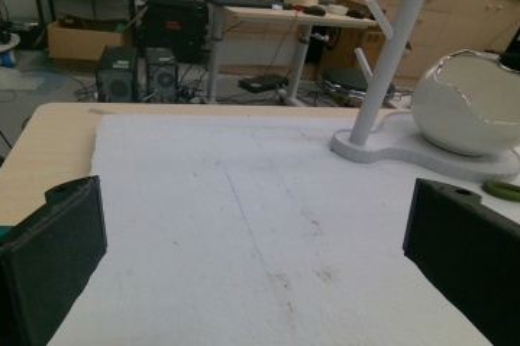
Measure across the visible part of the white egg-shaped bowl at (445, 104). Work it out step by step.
True size ≈ 13.0 cm
Opposite edges: (470, 51), (470, 155)
Size in the image = 155 − 51 = 104 px
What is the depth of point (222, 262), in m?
0.226
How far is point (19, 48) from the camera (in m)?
2.538
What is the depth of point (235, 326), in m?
0.188
